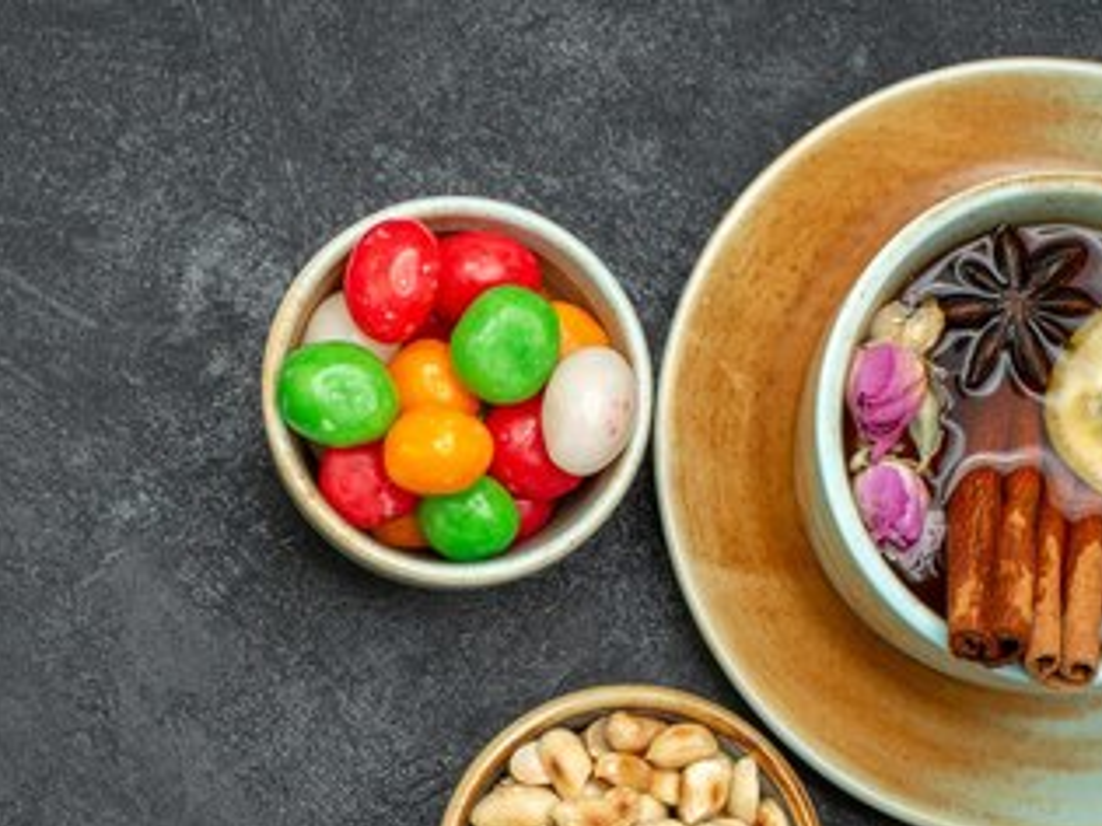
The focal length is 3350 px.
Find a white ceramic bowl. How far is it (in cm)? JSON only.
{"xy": [561, 285], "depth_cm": 66.4}
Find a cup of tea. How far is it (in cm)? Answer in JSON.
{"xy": [1068, 428], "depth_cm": 64.6}
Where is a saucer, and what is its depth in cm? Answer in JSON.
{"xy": [953, 719], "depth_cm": 66.8}
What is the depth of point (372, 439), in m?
0.64
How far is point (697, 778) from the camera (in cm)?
66.1
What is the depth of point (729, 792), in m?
0.66
